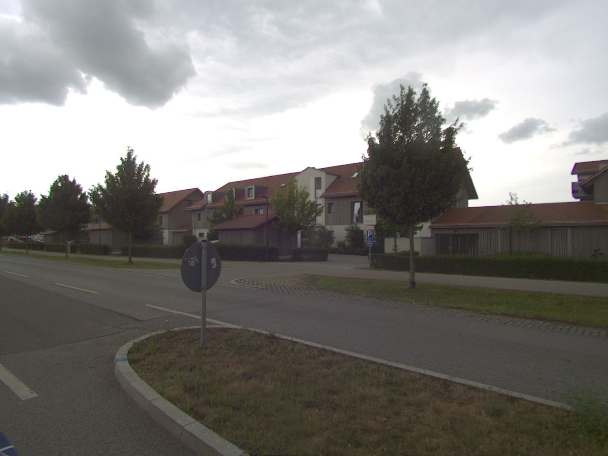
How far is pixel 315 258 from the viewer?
27.5 meters

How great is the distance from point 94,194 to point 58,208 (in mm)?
11358

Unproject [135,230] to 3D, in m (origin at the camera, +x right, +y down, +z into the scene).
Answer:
(-11.07, 0.19, 24.20)

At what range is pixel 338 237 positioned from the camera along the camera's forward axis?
40.0 metres

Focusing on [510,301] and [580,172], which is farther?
[580,172]

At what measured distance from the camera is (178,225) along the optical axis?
204 ft

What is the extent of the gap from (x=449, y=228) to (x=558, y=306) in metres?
23.3

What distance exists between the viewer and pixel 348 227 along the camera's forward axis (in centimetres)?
3935

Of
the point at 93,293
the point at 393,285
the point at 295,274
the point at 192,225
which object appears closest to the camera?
the point at 93,293

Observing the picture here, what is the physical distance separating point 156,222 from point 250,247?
6656 mm

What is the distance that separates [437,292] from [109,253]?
38685 mm

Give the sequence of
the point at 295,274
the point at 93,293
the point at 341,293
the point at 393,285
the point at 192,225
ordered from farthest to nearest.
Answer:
1. the point at 192,225
2. the point at 295,274
3. the point at 393,285
4. the point at 341,293
5. the point at 93,293

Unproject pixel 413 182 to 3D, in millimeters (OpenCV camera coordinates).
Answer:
(3281, -1324, 11700)

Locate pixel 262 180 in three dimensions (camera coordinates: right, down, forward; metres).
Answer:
(-6.09, -6.60, 54.29)

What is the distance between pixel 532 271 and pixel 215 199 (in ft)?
147

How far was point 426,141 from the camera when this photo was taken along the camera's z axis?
11465 millimetres

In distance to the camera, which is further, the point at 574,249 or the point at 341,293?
the point at 574,249

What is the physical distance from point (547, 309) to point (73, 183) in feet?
116

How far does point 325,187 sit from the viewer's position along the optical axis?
4127 centimetres

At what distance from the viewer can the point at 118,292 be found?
9.92 m

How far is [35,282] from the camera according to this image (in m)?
11.7

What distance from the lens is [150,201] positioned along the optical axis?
24208 mm

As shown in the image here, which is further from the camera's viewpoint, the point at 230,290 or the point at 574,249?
the point at 574,249
